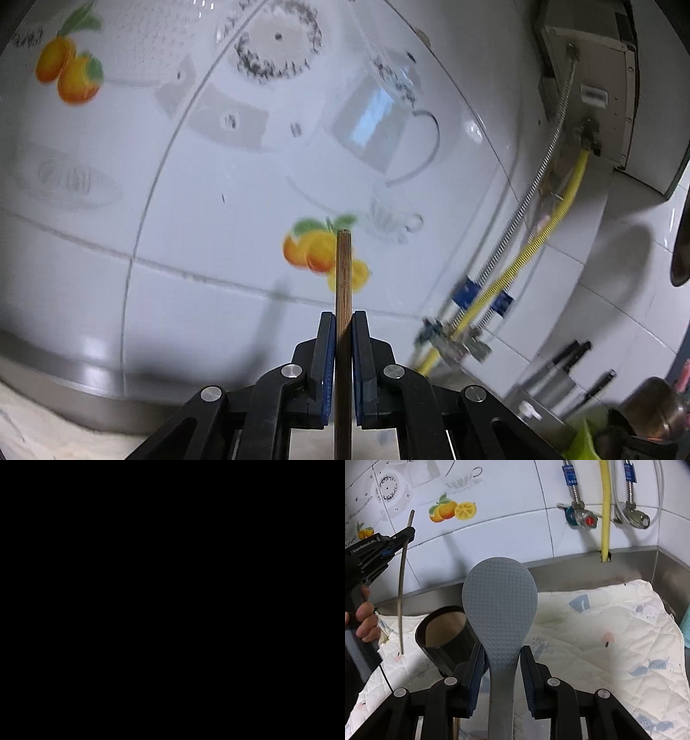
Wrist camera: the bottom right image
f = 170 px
The distance from the camera to the quilted white cloth at [610, 634] is 11.6 inches.
The z-distance from the camera to the black holder cup at [445, 632] is 11.5 inches.
Of the yellow hose at [606, 497] and the grey rice paddle at [500, 602], the one sitting further away is the yellow hose.
In camera coordinates, the spot at pixel [483, 548] has a depth of 13.4 inches.
Looking through the camera, the spot at pixel [539, 584] is about 14.5 inches away.
